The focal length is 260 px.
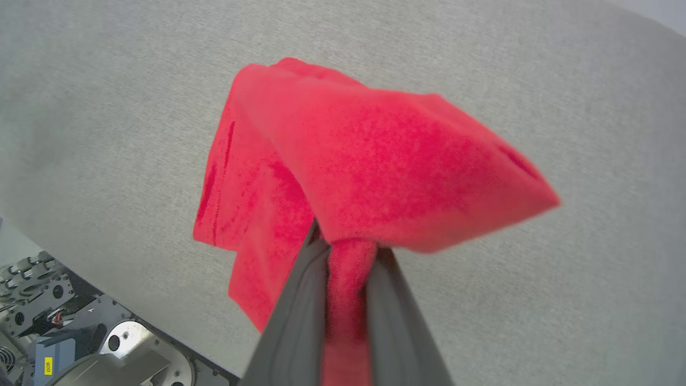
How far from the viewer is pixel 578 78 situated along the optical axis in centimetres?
24.4

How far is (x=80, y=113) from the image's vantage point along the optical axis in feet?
0.889

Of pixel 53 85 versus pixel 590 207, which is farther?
pixel 53 85

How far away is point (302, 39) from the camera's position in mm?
260

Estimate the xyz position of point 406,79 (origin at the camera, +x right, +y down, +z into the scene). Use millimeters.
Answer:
(62, -102, 247)

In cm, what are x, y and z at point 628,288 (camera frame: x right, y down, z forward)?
(25.2, 8.8, 21.3)

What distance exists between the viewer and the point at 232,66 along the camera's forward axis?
0.260 m

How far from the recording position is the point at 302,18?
266mm

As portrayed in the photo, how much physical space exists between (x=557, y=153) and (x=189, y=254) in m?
0.352

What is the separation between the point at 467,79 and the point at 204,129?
0.840 ft

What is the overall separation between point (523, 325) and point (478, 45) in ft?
0.853

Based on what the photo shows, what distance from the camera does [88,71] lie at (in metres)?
0.276

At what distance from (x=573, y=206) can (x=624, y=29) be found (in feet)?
0.699

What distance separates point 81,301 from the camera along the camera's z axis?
1.515 ft

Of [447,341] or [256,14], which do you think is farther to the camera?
[256,14]

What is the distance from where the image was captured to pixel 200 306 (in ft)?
0.797

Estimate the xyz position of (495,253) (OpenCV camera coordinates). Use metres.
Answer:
(0.132, 0.057, 0.221)

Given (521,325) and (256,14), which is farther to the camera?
(256,14)

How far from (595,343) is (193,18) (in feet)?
1.626

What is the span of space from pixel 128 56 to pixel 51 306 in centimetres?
49.8

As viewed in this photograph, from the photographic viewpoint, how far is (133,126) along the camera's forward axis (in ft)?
0.855
